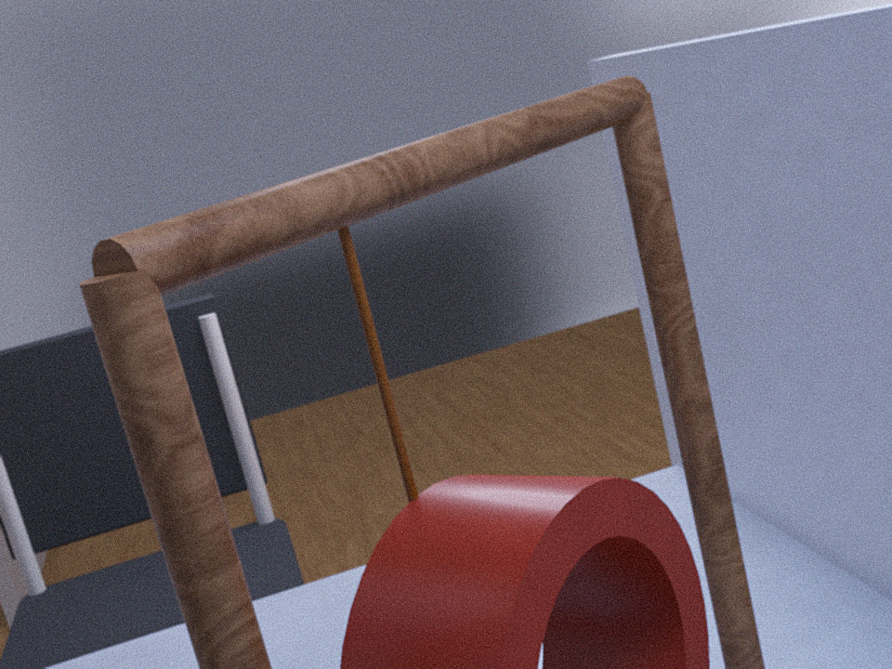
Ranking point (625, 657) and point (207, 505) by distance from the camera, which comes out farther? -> point (625, 657)
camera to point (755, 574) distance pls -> approximately 71.3 centimetres
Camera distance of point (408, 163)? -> approximately 31.4 centimetres
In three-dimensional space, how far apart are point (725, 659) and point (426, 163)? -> approximately 25.2 centimetres
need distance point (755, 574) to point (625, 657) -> approximately 39.4 centimetres
